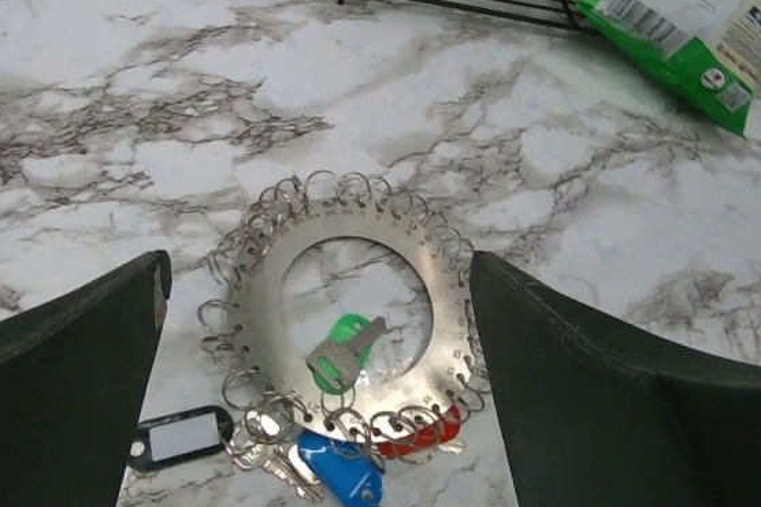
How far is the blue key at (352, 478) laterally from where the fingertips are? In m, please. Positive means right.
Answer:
0.011
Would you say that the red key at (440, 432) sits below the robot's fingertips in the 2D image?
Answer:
yes
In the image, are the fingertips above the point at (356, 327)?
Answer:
yes
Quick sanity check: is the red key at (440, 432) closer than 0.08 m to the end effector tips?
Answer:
no
